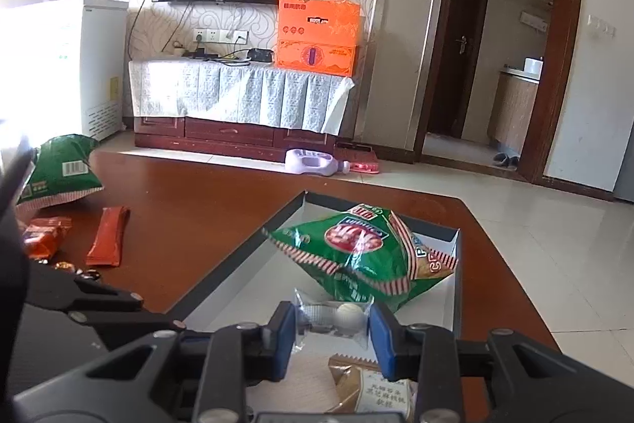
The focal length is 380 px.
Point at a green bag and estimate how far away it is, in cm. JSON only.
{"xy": [360, 256], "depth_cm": 25.2}
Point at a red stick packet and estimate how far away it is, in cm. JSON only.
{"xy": [108, 236], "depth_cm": 31.9}
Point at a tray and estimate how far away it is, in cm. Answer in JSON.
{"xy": [247, 248], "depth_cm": 30.9}
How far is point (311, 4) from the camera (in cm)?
163.5
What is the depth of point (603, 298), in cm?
122.9
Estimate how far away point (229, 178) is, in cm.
52.2
